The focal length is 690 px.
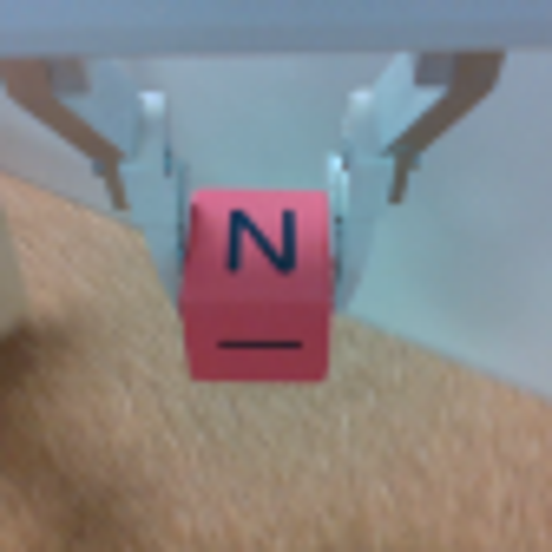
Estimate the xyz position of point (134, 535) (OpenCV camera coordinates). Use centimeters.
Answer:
(-6.0, 10.6, 28.5)

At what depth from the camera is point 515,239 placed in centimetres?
33.0

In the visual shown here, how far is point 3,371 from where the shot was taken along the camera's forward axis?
34.2cm

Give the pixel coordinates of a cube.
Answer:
(259, 285)

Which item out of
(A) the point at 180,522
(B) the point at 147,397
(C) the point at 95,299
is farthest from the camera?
(C) the point at 95,299

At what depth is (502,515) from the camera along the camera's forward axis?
299 millimetres

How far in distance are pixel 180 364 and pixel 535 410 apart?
175 mm

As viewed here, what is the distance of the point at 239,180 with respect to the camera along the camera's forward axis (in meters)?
0.404

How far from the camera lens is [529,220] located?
0.323 meters

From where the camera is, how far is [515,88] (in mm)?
301

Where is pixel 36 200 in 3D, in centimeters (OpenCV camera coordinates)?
(-15.5, -4.8, 43.7)

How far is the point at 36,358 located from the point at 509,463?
233mm

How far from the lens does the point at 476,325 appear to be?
1.174ft

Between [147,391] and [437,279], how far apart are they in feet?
0.515

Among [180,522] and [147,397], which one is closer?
[180,522]

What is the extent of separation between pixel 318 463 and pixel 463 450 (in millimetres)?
68

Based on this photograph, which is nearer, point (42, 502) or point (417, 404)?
point (42, 502)

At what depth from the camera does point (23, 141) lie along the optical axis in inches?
17.43
